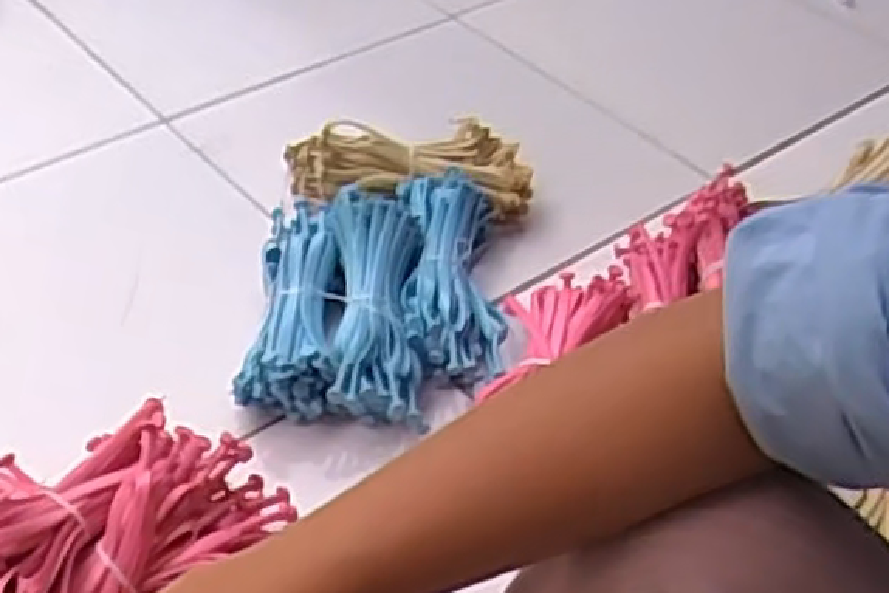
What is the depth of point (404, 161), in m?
1.01
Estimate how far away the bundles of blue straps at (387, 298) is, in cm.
92.1
